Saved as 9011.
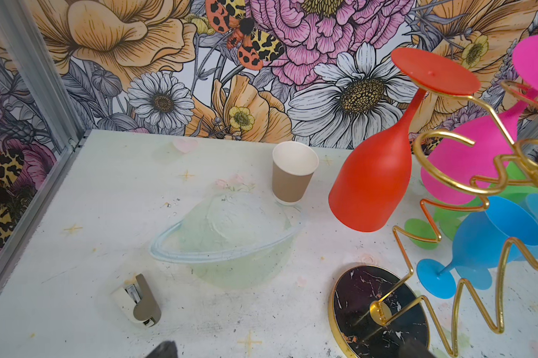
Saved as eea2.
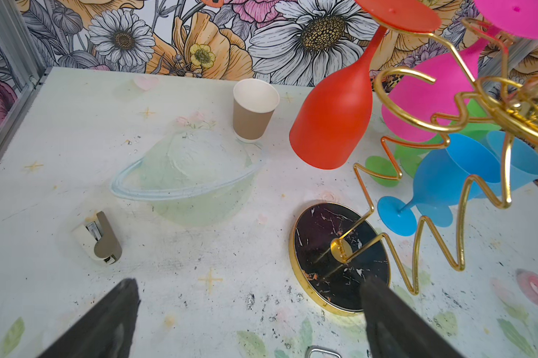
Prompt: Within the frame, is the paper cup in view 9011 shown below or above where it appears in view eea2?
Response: Below

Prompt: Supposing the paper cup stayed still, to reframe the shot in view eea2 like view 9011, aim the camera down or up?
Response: Up

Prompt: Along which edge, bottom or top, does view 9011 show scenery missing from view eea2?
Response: Top

